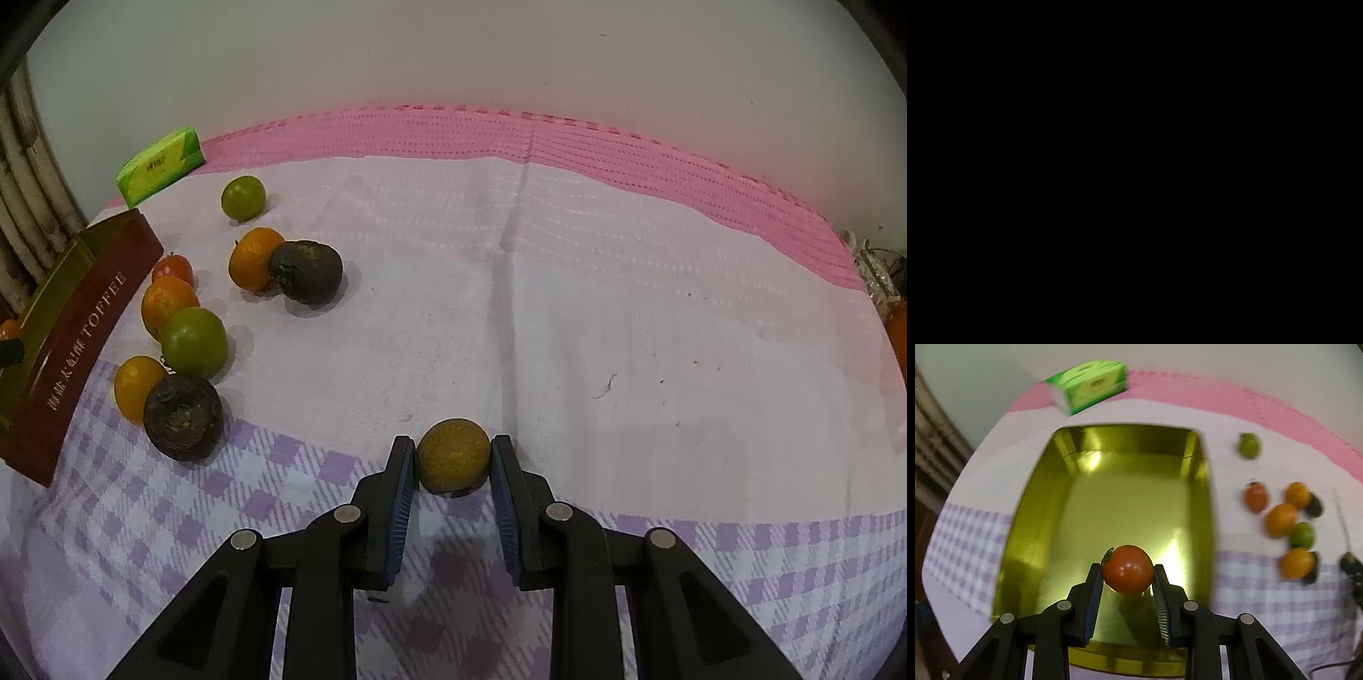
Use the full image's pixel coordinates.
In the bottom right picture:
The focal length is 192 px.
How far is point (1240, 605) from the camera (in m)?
0.15
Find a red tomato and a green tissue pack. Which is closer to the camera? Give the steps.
Red tomato: pixel (1127, 569), depth ≈ 11.0 cm
Green tissue pack: pixel (1091, 385), depth ≈ 26.6 cm
Compare the depths: 11.0 < 26.6
Closer: red tomato
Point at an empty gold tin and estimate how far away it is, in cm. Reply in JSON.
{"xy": [1050, 507], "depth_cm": 21.0}
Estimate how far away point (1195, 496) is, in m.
0.20
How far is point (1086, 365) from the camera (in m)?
0.27
